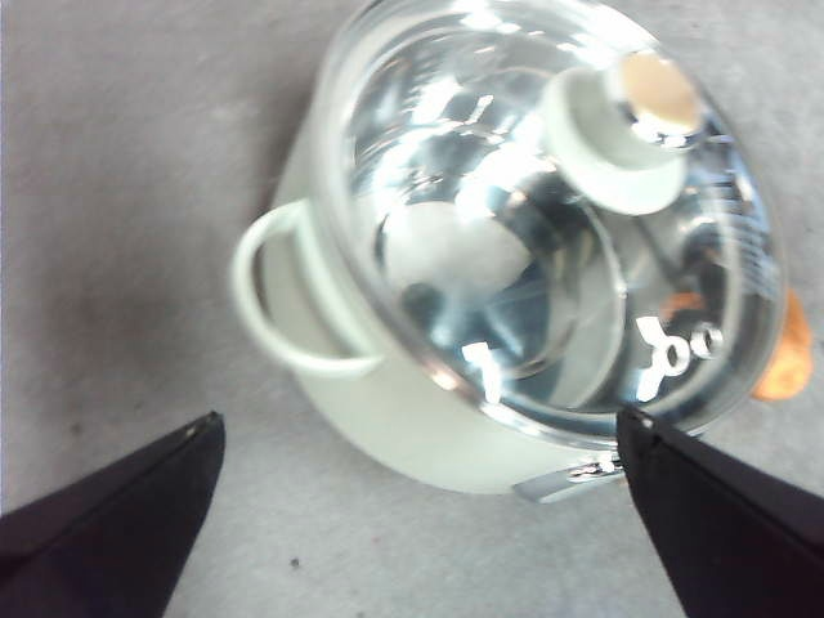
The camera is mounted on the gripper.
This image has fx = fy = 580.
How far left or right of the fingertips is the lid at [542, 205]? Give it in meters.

0.081 meters to the right

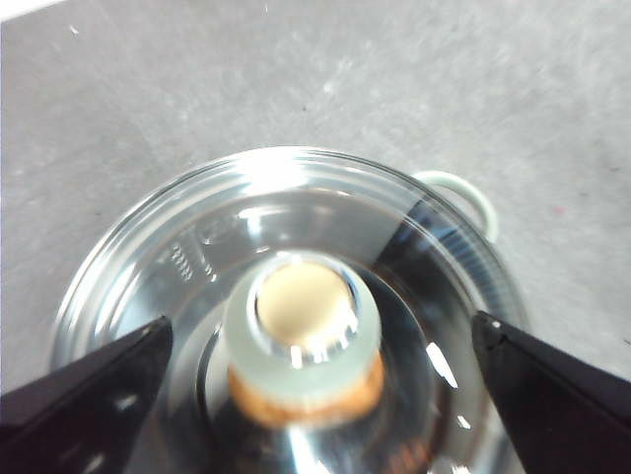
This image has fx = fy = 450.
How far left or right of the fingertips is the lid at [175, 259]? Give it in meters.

0.093 meters to the left

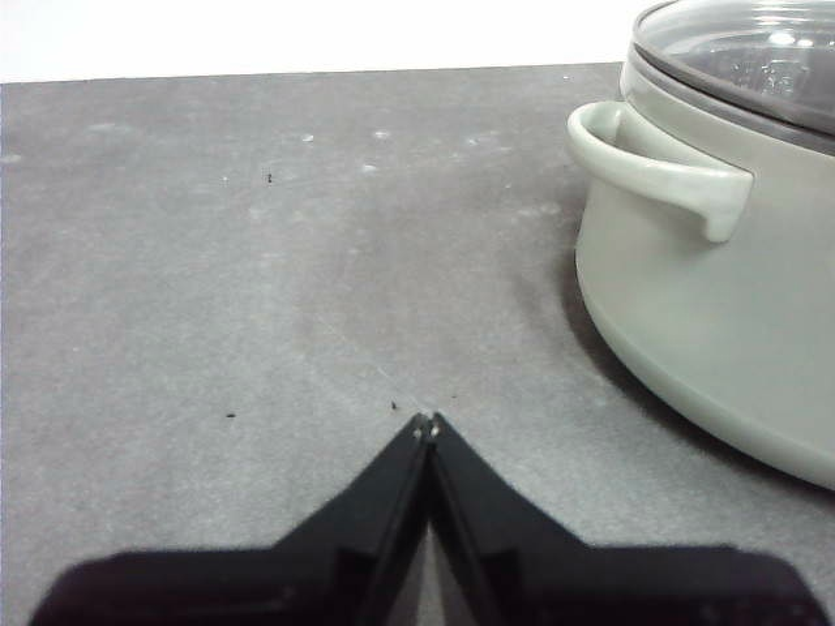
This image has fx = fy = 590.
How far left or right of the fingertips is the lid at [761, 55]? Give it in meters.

0.177 meters to the right

